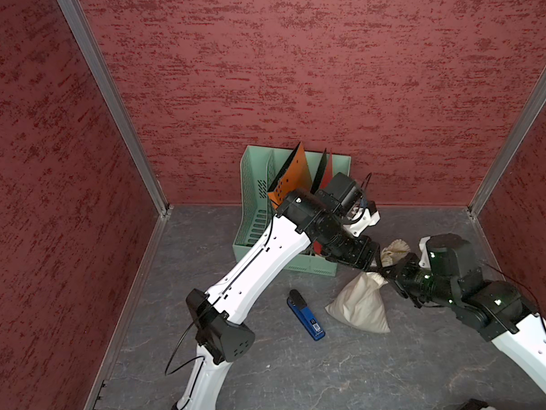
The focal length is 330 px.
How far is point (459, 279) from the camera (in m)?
0.511
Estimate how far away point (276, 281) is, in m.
1.027
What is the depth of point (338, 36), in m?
0.810
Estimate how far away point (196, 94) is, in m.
0.933
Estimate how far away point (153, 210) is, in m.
1.228
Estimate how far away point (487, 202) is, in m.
1.208
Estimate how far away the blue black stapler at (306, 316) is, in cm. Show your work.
Real span ~ 15.3 cm
Opposite edges: (289, 295), (323, 337)
Span in pixels = sqrt((323 - 289)**2 + (337 - 295)**2) = 54 px
Distance from the camera = focal length * real span / span in pixels = 330 * 15.3 / 54 = 93.5 cm
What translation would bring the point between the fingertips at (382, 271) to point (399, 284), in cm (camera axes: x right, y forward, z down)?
0.8, -10.1, 1.4
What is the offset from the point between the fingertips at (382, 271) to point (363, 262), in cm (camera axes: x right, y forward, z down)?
-5.7, -8.2, -2.6
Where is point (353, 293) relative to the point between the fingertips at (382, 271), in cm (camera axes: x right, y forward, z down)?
-5.3, 7.1, 6.1
